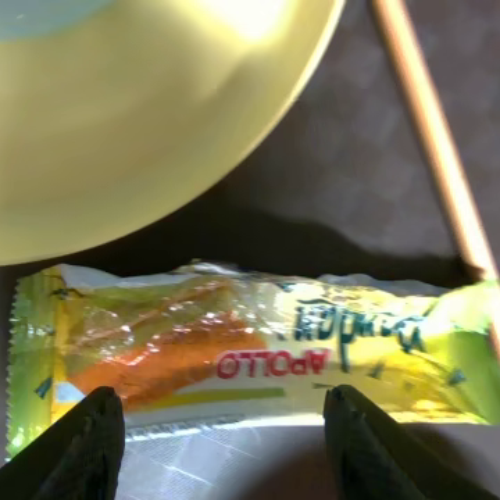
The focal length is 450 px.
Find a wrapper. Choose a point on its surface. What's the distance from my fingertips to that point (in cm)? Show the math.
Where the fingertips would meet: at (215, 411), depth ≈ 9.5 cm
Wrapper: at (218, 345), depth ≈ 12.7 cm
Ahead = object depth − fingertip depth = 12.7 − 9.5 = 3.2 cm
Right of the fingertips ≈ 0.1 cm
Down from the fingertips ≈ -0.7 cm
Total distance = √(ahead² + right² + down²) = √(3.2² + 0.1² + (-0.7)²) = 3.3 cm
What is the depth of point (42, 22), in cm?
11.5
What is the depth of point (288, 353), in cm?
13.0
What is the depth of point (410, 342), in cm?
13.5
